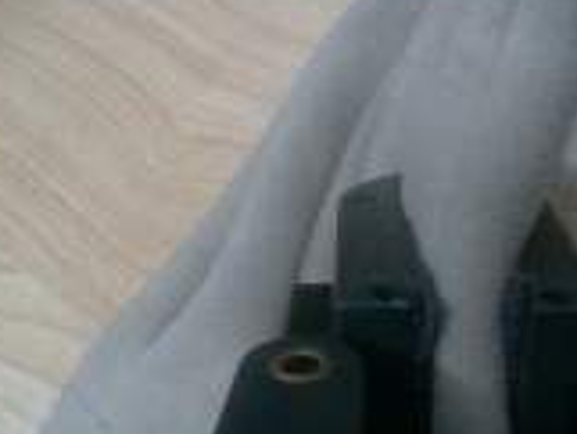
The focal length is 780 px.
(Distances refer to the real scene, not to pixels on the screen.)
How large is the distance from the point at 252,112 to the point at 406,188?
81 mm

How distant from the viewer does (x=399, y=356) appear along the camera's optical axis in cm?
7.8

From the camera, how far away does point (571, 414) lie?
0.247 ft

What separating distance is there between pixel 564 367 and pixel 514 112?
0.106 ft

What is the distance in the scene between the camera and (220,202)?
0.175 metres

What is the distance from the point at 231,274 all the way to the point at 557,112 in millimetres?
89

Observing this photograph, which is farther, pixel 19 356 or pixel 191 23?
pixel 191 23

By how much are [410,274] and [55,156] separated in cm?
14.2

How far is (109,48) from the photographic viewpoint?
0.214m

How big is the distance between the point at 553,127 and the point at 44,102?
0.157 m

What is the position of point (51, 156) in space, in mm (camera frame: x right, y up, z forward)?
(-59, 16, 204)

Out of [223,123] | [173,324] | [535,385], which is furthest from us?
[223,123]

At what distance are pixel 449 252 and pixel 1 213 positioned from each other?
0.145 metres

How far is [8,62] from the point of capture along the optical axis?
22.7 cm

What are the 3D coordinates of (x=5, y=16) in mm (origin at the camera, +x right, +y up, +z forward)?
(-83, 59, 237)

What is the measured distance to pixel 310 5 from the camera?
19.4 cm

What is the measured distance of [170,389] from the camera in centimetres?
15.6

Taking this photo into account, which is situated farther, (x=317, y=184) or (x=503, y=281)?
(x=317, y=184)

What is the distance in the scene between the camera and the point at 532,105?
0.092m

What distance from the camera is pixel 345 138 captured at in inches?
6.70

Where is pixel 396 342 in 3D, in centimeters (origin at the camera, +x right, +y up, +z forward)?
(1.1, -1.3, 7.8)

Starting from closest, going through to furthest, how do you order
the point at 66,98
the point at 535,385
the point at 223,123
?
the point at 535,385, the point at 223,123, the point at 66,98
